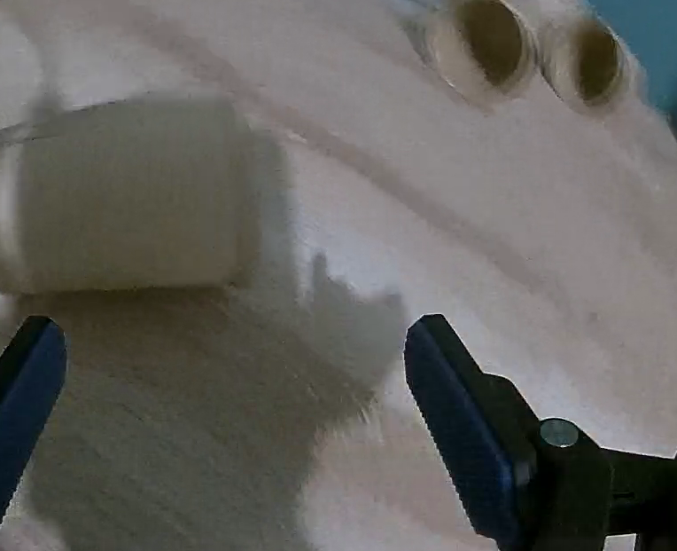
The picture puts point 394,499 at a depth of 19.1 cm.
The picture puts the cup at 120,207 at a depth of 14.0 cm.
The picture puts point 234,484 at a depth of 17.1 cm.
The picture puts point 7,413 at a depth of 7.7 cm.
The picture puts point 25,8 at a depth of 23.2 cm.
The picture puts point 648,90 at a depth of 49.9 cm.
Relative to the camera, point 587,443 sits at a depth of 8.1 cm.
